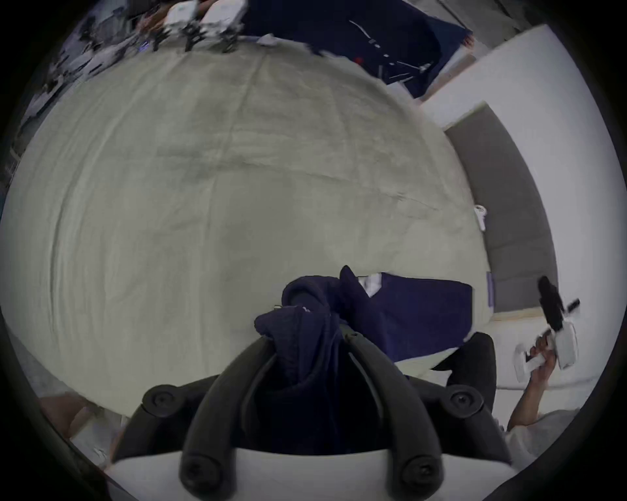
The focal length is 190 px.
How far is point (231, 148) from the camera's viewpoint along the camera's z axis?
0.23 meters

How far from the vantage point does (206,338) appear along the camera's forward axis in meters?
0.17

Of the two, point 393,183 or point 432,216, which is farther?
point 432,216

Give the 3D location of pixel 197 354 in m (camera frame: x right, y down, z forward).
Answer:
(-0.134, 0.119, 0.165)

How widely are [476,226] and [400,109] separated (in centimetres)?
60.9

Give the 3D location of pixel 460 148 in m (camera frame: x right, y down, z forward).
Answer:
(0.851, -0.597, 0.746)

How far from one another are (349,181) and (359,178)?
2.7cm

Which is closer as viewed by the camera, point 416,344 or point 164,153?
point 164,153

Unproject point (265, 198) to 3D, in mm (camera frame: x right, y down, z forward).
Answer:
(-65, -71, 238)

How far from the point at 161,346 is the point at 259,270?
156 mm

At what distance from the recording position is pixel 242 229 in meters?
0.22

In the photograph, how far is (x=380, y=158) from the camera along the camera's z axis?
370 mm

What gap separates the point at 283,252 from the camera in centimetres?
23.4

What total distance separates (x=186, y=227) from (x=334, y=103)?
43.0 cm

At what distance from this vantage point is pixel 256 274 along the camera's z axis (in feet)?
0.71

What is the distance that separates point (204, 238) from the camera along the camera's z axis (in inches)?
7.73

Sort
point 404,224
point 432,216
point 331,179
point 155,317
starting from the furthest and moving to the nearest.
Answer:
point 432,216 > point 404,224 > point 331,179 > point 155,317

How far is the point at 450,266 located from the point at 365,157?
1.196 ft

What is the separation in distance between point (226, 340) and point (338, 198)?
10.13 inches

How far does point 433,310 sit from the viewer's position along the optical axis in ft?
1.09

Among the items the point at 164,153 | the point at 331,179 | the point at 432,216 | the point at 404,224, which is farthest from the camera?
the point at 432,216

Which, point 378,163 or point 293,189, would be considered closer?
point 293,189

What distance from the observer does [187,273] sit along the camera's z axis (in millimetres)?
181
